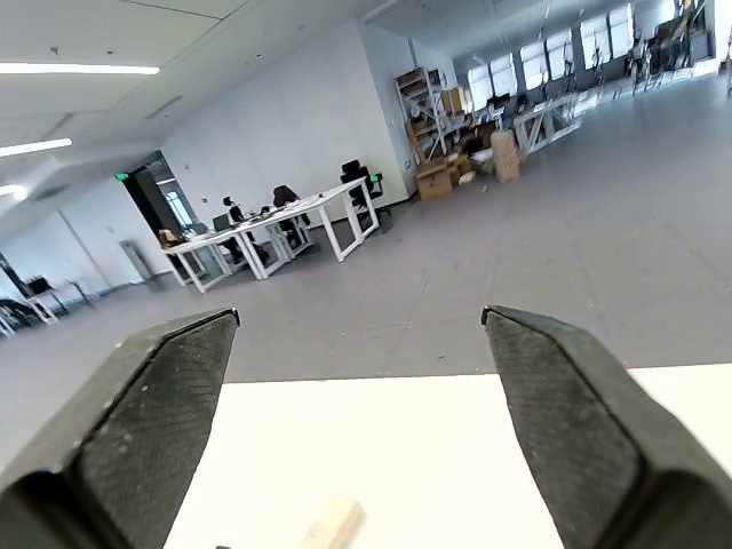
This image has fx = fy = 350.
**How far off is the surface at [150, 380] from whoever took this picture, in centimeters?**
6.4 cm.

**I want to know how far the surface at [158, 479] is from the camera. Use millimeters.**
Estimated at 65 mm.

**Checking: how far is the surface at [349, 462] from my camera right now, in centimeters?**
Roughly 39.9 cm from the viewpoint.

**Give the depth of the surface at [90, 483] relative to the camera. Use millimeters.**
Depth: 50 mm.

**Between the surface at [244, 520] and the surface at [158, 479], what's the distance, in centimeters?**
~38.7 cm

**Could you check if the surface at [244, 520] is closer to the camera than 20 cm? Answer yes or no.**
no

